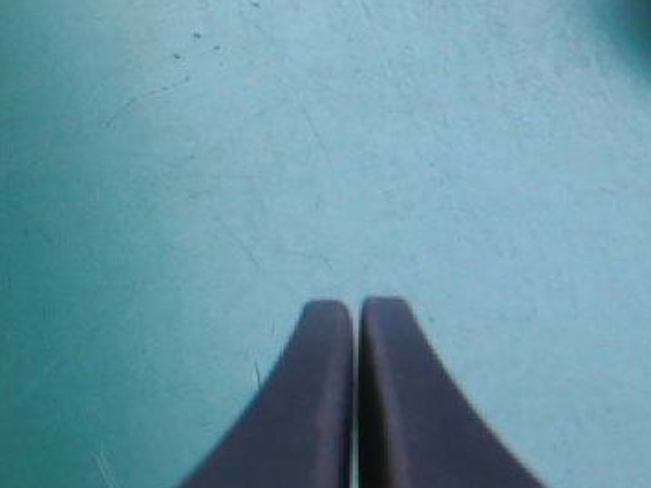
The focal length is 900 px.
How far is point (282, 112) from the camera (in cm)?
33.0

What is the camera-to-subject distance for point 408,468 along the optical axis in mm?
80

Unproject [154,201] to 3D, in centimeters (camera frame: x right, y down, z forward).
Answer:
(-5.8, -1.5, 31.2)

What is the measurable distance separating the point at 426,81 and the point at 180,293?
4.73 inches

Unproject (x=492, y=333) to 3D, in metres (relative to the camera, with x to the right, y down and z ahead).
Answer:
(0.054, 0.029, 0.296)

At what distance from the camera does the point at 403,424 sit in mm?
88

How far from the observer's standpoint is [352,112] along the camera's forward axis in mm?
331

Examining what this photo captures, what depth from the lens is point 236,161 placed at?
1.053 feet

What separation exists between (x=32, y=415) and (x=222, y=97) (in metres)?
0.12

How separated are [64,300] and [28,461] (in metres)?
0.05

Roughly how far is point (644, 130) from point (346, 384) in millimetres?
266

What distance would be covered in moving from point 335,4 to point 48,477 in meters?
0.20

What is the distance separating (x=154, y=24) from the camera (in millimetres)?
345

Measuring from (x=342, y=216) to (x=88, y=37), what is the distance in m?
0.12

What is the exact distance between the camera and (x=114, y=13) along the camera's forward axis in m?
0.35

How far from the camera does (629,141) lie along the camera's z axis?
1.070 feet

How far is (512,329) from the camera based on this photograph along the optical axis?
0.30 metres

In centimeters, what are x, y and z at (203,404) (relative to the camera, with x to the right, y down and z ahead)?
(-3.7, 4.8, 28.5)
